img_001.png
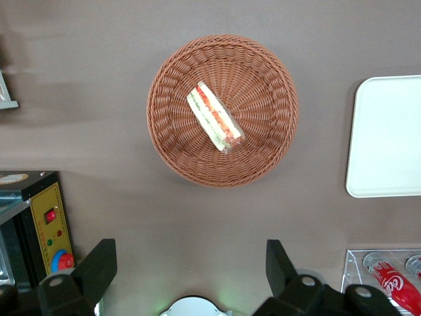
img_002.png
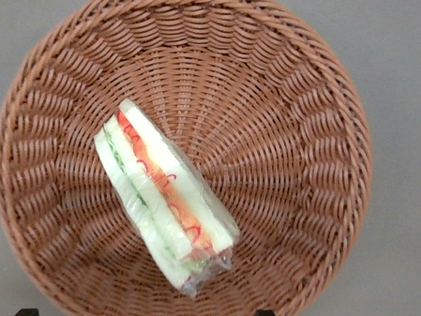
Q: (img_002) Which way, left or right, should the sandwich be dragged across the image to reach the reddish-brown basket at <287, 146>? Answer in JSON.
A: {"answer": "right"}
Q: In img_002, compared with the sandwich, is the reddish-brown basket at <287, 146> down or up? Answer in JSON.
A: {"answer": "up"}
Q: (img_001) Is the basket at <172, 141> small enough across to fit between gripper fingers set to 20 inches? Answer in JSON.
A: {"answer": true}
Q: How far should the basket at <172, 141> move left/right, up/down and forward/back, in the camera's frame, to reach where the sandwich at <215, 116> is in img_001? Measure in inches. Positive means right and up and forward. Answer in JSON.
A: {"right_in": 3.5, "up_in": 1.5, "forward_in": -3.5}
